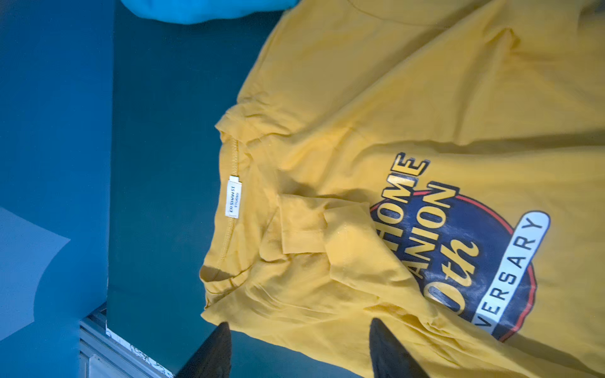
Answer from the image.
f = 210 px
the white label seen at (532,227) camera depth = 17 cm.
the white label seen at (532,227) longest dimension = 11 cm.
